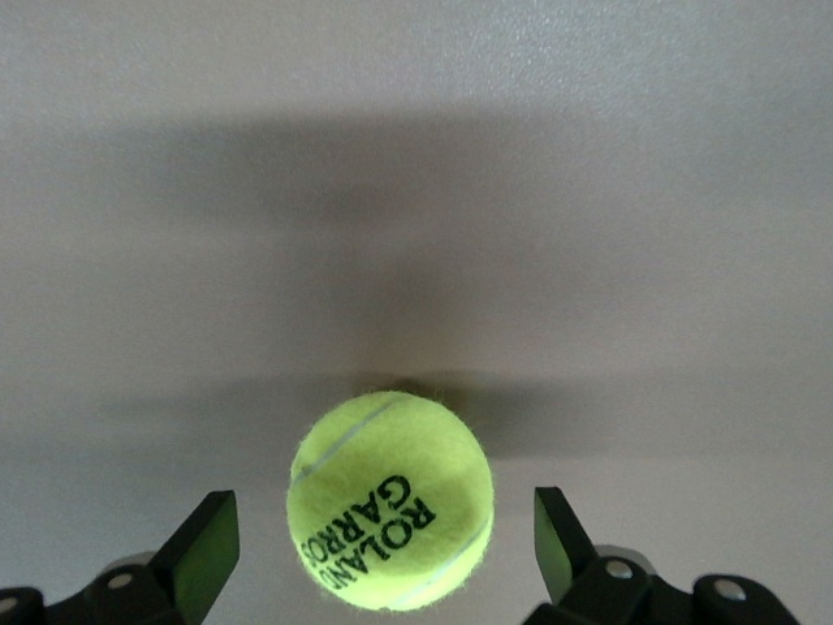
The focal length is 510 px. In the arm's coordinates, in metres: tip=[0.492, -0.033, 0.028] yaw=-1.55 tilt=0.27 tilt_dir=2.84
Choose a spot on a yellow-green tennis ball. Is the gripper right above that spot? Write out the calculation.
Yellow-green tennis ball: at (392, 495)
Where the gripper would land: (386, 497)
Gap right in the picture ≈ 0.004 m
Gap up in the picture ≈ 0.016 m
Picture right, in the arm's axes = (cos(yaw), sin(yaw)) = (cos(-1.55), sin(-1.55)) = (0.021, -1.000)
Picture up, in the arm's axes = (-sin(yaw), cos(yaw)) = (1.000, 0.021)
Move = gap right × picture right + gap up × picture up = 0.004 × (0.021, -1.000) + 0.016 × (1.000, 0.021) = (0.016, -0.004) m
New position = tip + move = (0.492, -0.033) + (0.016, -0.004) = (0.508, -0.037) m
Length of the move = √(0.016² + (-0.004)²) = 0.016 m
Lined up (within 0.02 m)? 0.016 < 0.02, so yes
